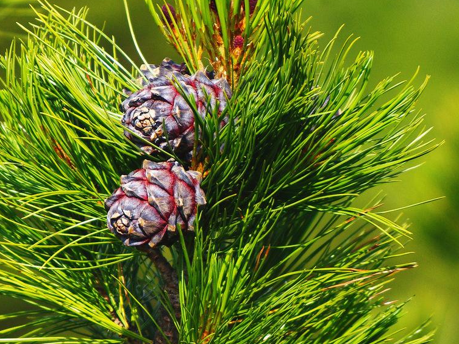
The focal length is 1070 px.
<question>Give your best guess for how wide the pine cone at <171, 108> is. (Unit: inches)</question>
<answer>Approx. 2.1 inches.</answer>
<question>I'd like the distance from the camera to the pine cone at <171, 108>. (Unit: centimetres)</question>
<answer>Approx. 56.1 centimetres.</answer>
